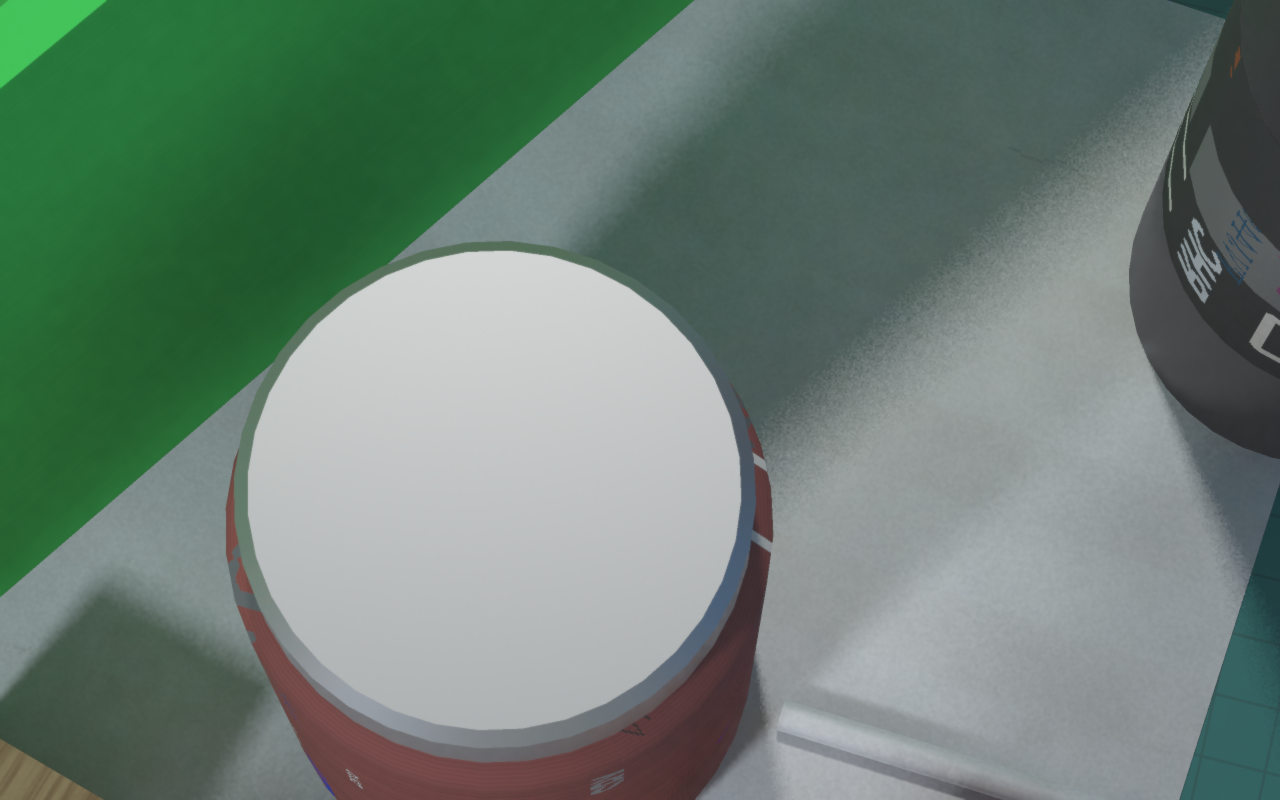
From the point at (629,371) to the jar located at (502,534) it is 1.1 inches.
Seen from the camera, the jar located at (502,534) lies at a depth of 19.0 inches.
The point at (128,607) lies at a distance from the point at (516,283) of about 5.1 inches.
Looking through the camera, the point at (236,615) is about 23.3 inches away.
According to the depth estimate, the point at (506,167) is 24.1 inches from the camera.
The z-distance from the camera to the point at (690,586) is 18.9 inches.
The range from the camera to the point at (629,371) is 19.2 inches.
